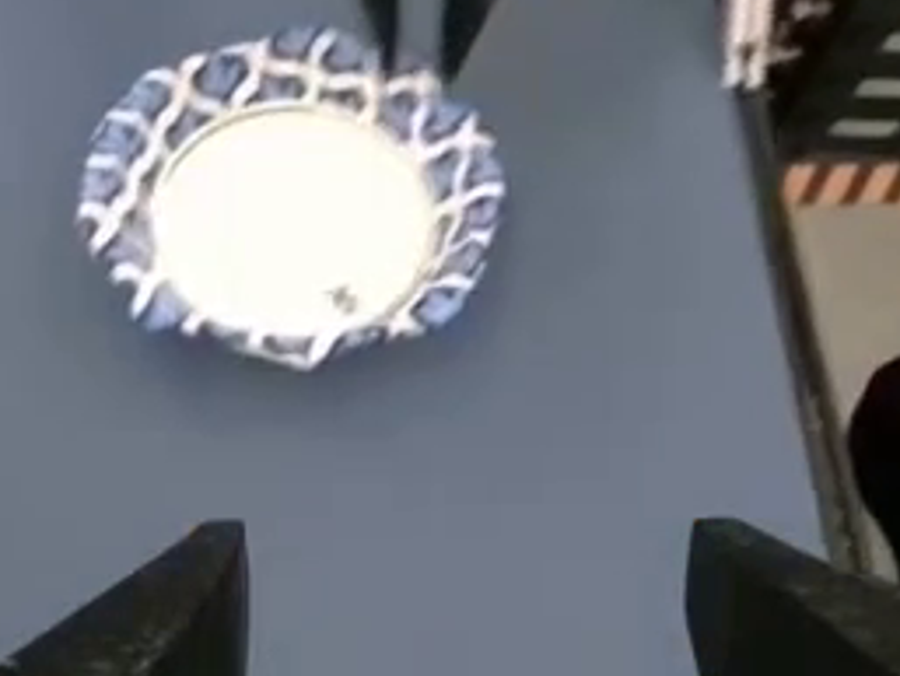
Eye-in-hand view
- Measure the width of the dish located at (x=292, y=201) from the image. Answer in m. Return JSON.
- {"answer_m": 0.188}
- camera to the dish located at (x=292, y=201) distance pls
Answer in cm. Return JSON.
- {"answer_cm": 53.9}
